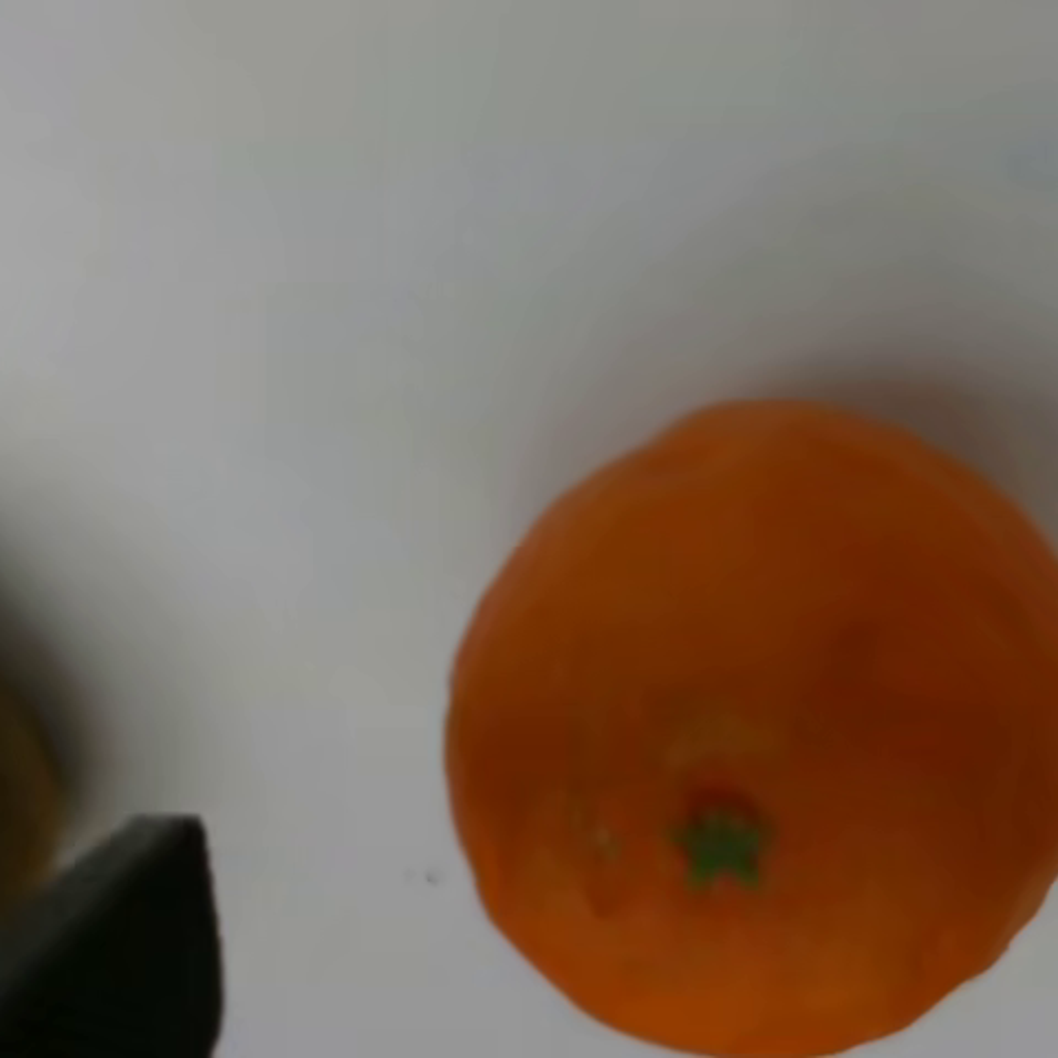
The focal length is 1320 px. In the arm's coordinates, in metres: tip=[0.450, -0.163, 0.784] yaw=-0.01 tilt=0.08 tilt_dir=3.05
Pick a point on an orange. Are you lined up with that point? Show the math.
Orange: at (776, 717)
Going straight down, the gripper lands at: (690, 818)
Gap right in the picture: about 0.008 m
Gap up in the picture: about 0.008 m
Picture right, in the arm's axes = (cos(yaw), sin(yaw)) = (cos(-0.01), sin(-0.01)) = (1.000, -0.010)
Picture up, in the arm's axes = (-sin(yaw), cos(yaw)) = (0.010, 1.000)
Move = gap right * picture right + gap up * picture up = 0.008 * (1.000, -0.010) + 0.008 * (0.010, 1.000) = (0.008, 0.008) m
Goal = tip + move = (0.450, -0.163) + (0.008, 0.008) = (0.458, -0.155) m
Distance to move = sqrt(0.008^2 + 0.008^2) = 0.011 m
Lined up (within 0.02 m)? 0.011 < 0.02, so yes
